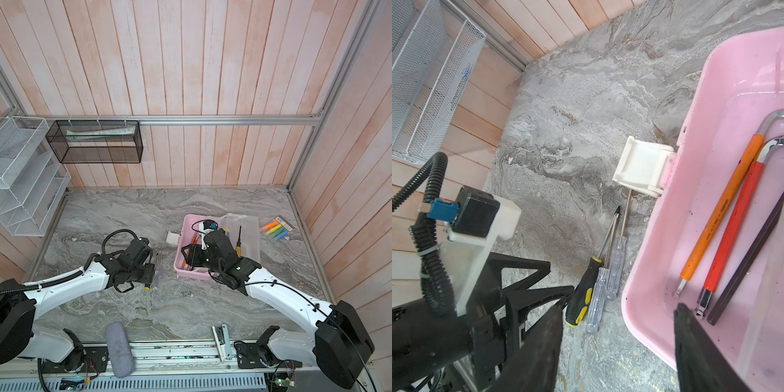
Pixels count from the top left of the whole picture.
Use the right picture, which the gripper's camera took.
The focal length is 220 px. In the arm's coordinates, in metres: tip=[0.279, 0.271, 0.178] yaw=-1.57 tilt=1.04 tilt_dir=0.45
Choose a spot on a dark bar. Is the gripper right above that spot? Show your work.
Dark bar: at (753, 254)
Where the gripper would land: (705, 305)
Gap right in the picture ≈ 0.049 m
Gap up in the picture ≈ 0.040 m
Picture right, in the arm's axes = (cos(yaw), sin(yaw)) = (cos(-1.57), sin(-1.57)) = (0.001, -1.000)
Picture up, in the arm's axes = (-sin(yaw), cos(yaw)) = (1.000, 0.001)
Move = gap right × picture right + gap up × picture up = 0.049 × (0.001, -1.000) + 0.040 × (1.000, 0.001) = (0.040, -0.049) m
Goal = tip + move = (0.279, 0.271) + (0.040, -0.049) = (0.319, 0.222) m
Distance to move = √(0.040² + (-0.049)²) = 0.063 m
Lined up (within 0.02 m)? 0.063 ≥ 0.02, so no
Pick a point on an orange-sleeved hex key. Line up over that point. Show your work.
Orange-sleeved hex key: at (720, 214)
Where the gripper would land: (705, 305)
Gap right in the picture ≈ 0.029 m
Gap up in the picture ≈ 0.079 m
Picture right, in the arm's axes = (cos(yaw), sin(yaw)) = (cos(-1.57), sin(-1.57)) = (0.001, -1.000)
Picture up, in the arm's axes = (-sin(yaw), cos(yaw)) = (1.000, 0.001)
Move = gap right × picture right + gap up × picture up = 0.029 × (0.001, -1.000) + 0.079 × (1.000, 0.001) = (0.079, -0.029) m
Goal = tip + move = (0.279, 0.271) + (0.079, -0.029) = (0.358, 0.242) m
Distance to move = √(0.079² + (-0.029)²) = 0.084 m
Lined up before moving (within 0.02 m)? 0.084 ≥ 0.02, so no
